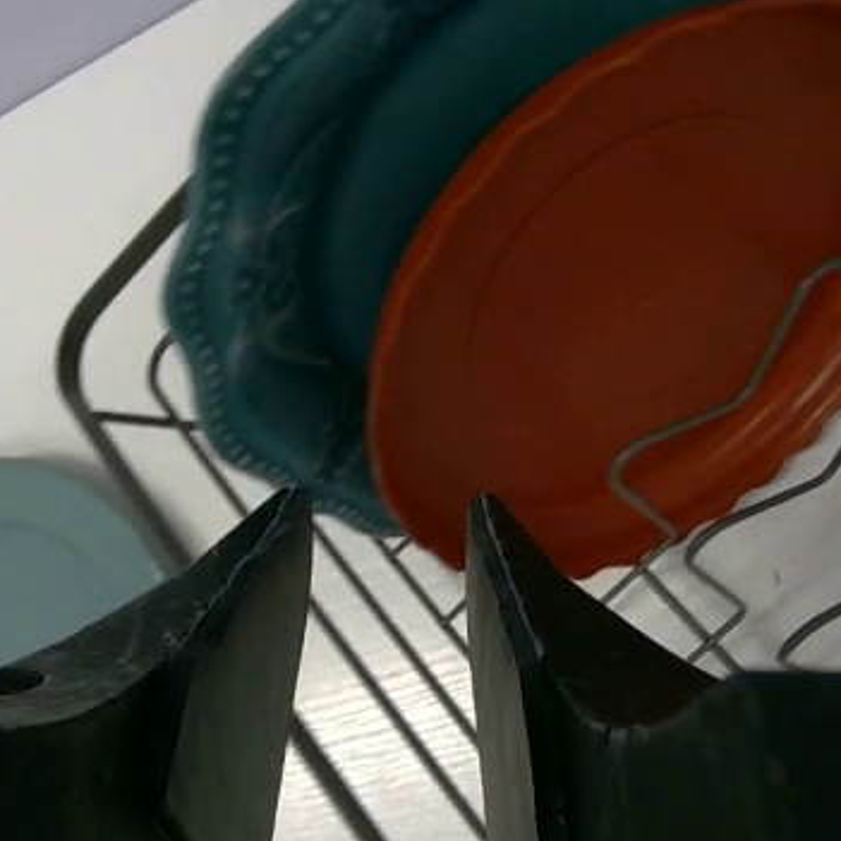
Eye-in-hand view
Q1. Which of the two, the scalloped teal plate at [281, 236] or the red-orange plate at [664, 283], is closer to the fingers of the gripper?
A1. the scalloped teal plate

